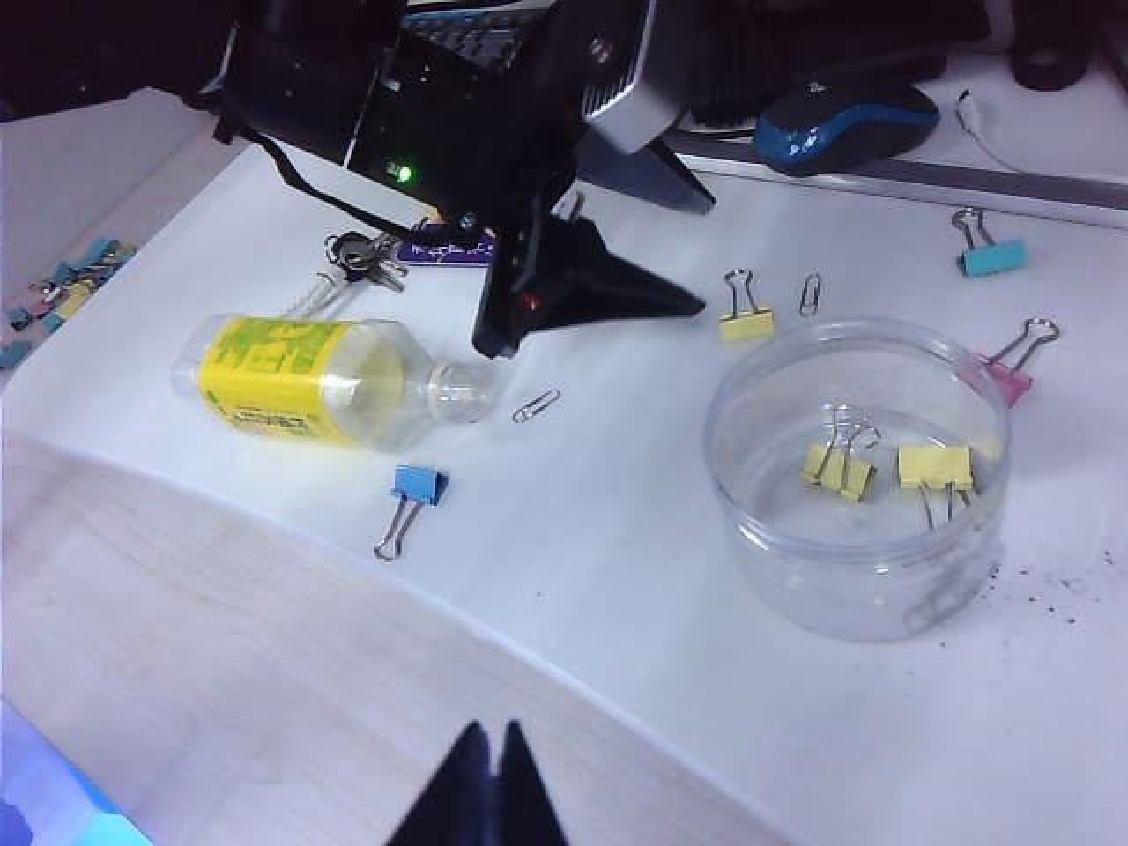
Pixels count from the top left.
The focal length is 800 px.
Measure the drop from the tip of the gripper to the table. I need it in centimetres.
The drop is 20.8 centimeters.
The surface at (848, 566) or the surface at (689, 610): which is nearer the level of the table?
It's the surface at (689, 610).
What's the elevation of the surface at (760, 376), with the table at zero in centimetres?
It's 5.4 centimeters up.
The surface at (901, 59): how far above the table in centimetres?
Its height is 2.1 centimeters.
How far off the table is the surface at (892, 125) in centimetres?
It's 2.4 centimeters up.
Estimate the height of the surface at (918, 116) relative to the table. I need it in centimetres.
It's 2.0 centimeters up.
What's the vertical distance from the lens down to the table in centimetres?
It's 29.9 centimeters up.
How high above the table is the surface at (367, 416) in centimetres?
It's 3.0 centimeters up.
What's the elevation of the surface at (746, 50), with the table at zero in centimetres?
Its height is 2.9 centimeters.
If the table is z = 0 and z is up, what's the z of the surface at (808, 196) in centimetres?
Its height is 0.0 centimeters.
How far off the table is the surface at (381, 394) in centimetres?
Its height is 3.9 centimeters.
